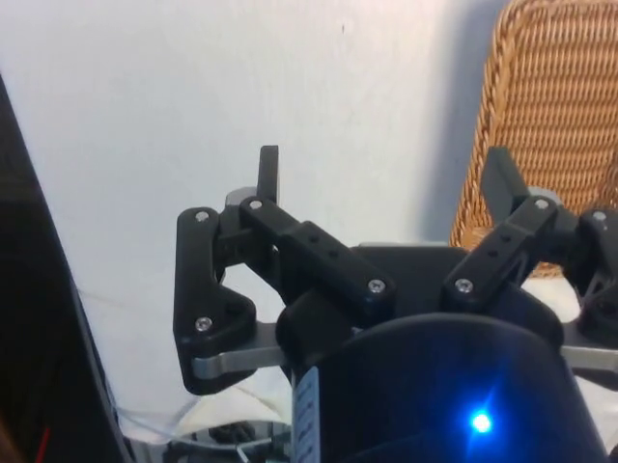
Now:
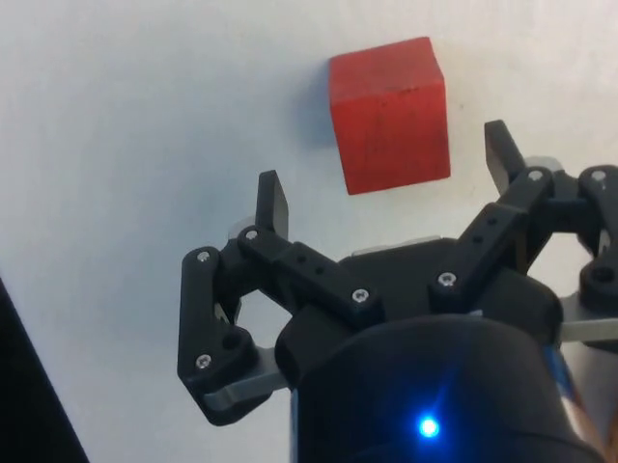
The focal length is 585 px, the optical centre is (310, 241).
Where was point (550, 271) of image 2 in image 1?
[411, 50]
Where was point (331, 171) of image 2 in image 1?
out of view
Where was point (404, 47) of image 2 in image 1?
out of view
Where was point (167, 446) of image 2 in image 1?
[126, 226]
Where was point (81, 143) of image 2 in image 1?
out of view
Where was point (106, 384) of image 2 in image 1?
[76, 161]
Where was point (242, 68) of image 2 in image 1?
out of view
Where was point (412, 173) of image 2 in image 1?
out of view
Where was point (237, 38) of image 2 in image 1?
out of view
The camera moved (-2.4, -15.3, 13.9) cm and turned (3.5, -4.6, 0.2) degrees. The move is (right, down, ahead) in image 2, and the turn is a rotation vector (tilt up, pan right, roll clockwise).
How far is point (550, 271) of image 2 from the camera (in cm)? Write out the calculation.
Match in image 1: (411, 50)
Lens distortion: small
With the camera's turn undone = (411, 50) rotated by (-3.5, 4.6, -0.2) degrees = (457, 86)
Disparity in y = 86 − 271 = -185 px
Pixels from centre = 86 − 241 = -155 px
Depth = (focal length × move down − pixels from centre × move ahead) / disparity = (585 × (-15.3) − (-155) × 13.9) / (-185) = (-8950.5 − (-2154.5)) / (-185) = -6796 / (-185) = 36.7 cm
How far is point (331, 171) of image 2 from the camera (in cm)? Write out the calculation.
Match in image 1: out of view, so can't triangulate
Depth ≈ 33.0 cm
